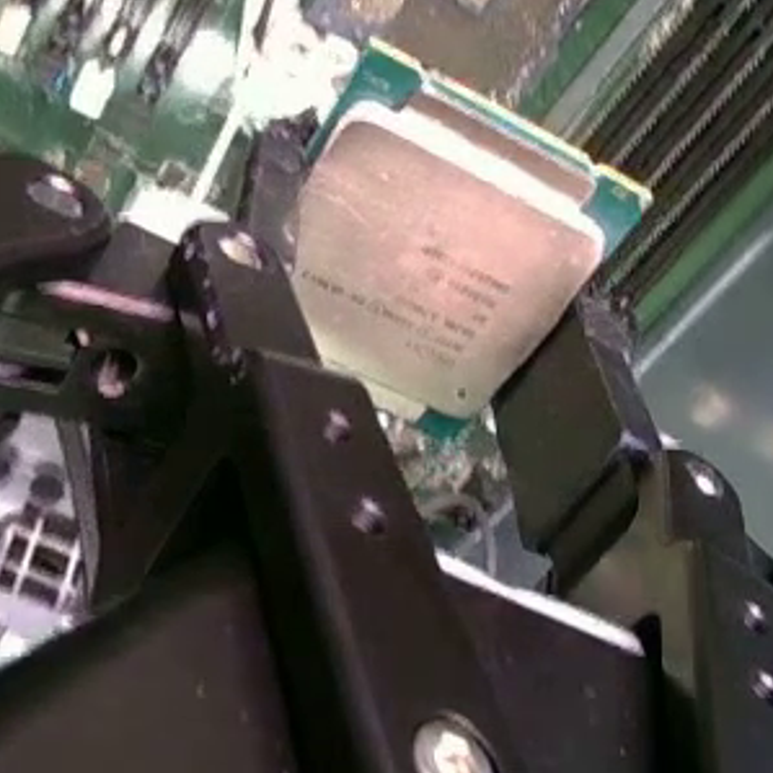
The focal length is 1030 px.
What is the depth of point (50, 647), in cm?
6.8
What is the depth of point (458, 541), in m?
0.304
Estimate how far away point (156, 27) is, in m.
0.219
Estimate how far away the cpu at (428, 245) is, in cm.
15.3
